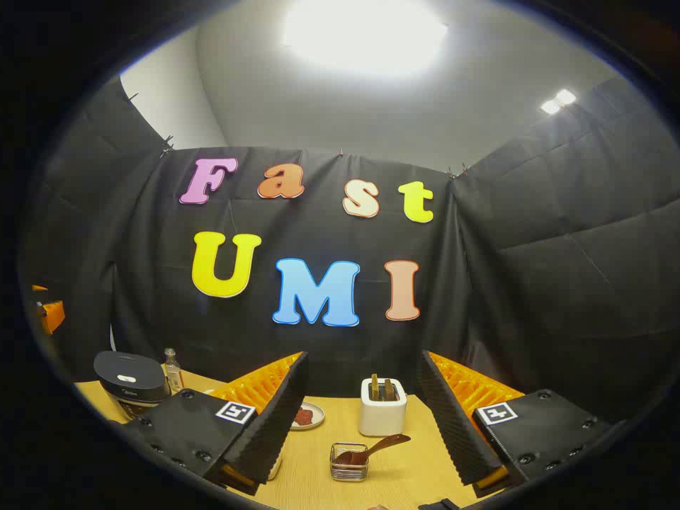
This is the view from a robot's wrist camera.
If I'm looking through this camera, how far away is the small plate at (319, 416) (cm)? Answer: 55.6 cm
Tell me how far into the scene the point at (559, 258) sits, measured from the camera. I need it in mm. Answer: 506 mm
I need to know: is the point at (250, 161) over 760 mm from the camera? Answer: Yes
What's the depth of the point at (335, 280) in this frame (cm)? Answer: 99.0 cm
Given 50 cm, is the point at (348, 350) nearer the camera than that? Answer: No
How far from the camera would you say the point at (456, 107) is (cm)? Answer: 190.8 cm
